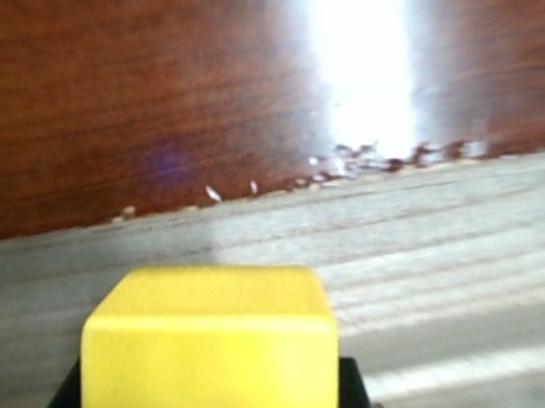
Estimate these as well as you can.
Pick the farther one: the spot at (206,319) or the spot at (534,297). It would be the spot at (534,297).
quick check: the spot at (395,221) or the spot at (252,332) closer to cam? The spot at (252,332) is nearer the lens.
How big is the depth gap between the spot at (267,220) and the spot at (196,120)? About 9.3 centimetres.
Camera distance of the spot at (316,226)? 25.7 centimetres.
